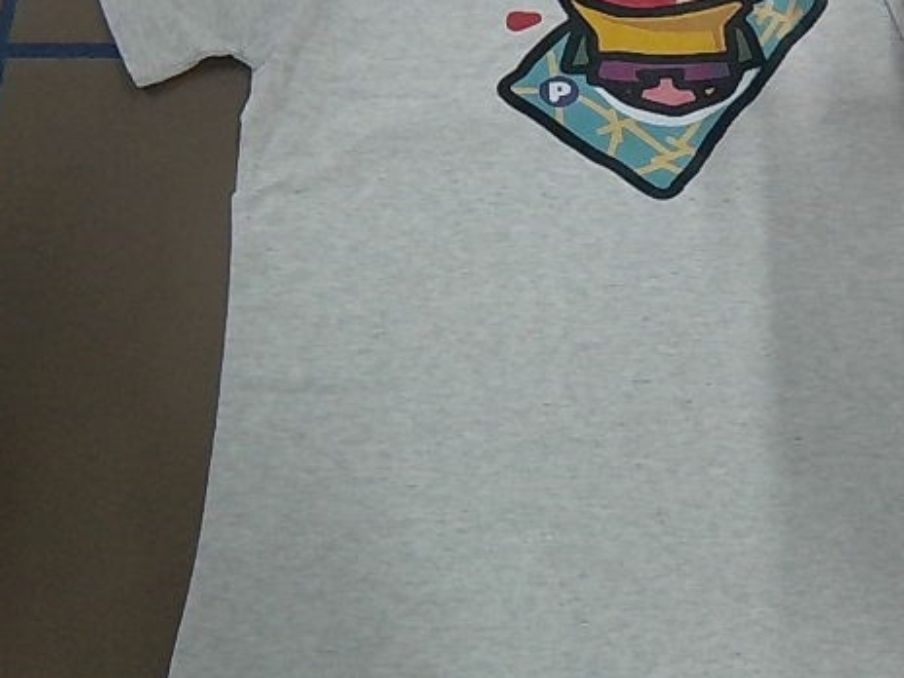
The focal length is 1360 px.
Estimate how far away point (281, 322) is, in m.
0.83
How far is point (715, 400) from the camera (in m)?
0.82
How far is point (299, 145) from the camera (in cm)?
86.8
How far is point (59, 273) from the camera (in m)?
0.84
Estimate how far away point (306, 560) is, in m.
0.78
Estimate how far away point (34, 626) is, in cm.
76.4
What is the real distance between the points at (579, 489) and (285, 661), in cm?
18.8
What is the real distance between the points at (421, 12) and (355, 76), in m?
0.06
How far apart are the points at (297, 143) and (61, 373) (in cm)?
19.7
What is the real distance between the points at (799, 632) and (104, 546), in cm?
40.2
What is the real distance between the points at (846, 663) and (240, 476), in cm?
36.4
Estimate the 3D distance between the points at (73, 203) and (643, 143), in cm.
36.1
